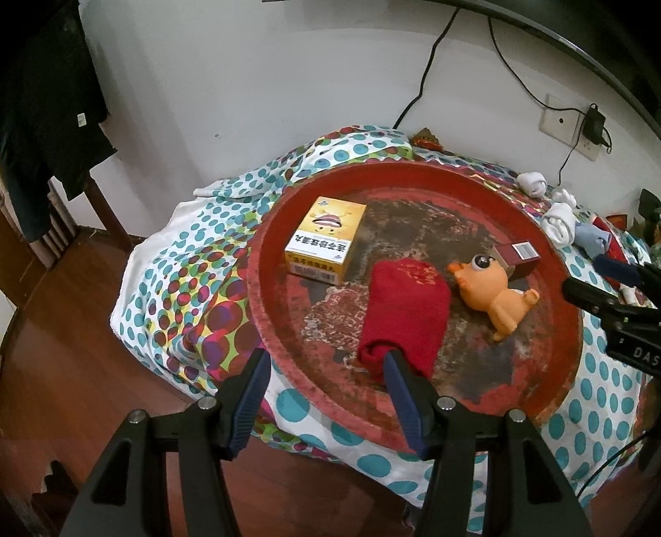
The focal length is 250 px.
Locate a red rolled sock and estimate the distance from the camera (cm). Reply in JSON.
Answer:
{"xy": [407, 310], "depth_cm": 14.6}

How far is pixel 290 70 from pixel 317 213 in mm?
387

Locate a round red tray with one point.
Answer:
(273, 314)

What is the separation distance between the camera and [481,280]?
0.169 meters

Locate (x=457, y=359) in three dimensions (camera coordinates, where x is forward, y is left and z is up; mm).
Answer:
(171, -102, -58)

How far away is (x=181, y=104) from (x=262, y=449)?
1027mm

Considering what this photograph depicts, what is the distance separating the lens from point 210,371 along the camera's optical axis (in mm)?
181

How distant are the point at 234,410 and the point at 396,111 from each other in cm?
51.3

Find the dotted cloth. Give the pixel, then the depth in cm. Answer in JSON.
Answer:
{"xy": [186, 289], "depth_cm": 34.8}

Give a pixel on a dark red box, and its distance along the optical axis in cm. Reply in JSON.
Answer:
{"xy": [519, 258], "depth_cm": 19.6}

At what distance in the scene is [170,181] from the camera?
2.300ft

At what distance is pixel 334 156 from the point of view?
1.165 feet

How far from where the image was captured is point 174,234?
0.491 m

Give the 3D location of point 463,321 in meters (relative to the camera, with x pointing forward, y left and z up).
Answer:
(0.192, -0.117, -0.031)

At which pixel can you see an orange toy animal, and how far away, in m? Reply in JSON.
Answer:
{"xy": [492, 293], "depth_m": 0.166}

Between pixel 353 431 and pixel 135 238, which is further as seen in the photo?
pixel 135 238

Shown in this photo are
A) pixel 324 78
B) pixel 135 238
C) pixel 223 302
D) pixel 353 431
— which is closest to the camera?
pixel 353 431

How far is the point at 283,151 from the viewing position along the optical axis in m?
0.529

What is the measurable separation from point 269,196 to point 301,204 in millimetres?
235

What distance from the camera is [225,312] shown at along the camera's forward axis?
0.675ft

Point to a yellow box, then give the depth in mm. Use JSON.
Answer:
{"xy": [326, 240], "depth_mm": 211}

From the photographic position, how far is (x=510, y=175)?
36.1 centimetres

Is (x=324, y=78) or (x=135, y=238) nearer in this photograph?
(x=324, y=78)
